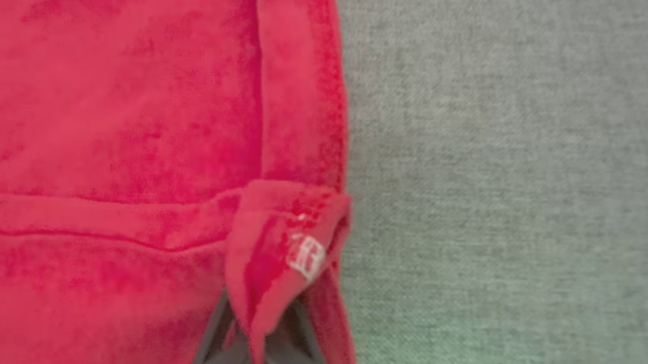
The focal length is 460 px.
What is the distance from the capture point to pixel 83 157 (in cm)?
11.1

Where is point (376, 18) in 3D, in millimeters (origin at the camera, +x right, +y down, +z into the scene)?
(15, -49, 147)

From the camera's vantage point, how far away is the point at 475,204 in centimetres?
12.0

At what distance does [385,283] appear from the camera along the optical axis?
0.110 metres

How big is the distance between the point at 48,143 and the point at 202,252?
0.052 m

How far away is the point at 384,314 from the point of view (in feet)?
0.352

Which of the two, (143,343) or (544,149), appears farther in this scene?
(544,149)

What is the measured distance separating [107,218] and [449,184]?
0.280 ft

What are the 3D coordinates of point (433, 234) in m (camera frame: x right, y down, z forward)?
(0.026, 0.013, 0.116)

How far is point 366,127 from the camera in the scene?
0.421 ft

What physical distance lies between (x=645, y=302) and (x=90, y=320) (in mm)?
125

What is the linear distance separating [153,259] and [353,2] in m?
0.100

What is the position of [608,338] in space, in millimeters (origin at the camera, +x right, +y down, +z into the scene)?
(62, 35, 109)

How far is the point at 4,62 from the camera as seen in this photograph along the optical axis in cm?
12.1

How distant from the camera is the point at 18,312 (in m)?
0.096

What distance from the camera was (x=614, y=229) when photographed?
120 mm

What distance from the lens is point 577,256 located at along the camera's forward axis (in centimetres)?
11.6

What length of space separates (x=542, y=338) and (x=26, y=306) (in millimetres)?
117

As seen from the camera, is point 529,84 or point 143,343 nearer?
point 143,343

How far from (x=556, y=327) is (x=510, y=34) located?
83mm
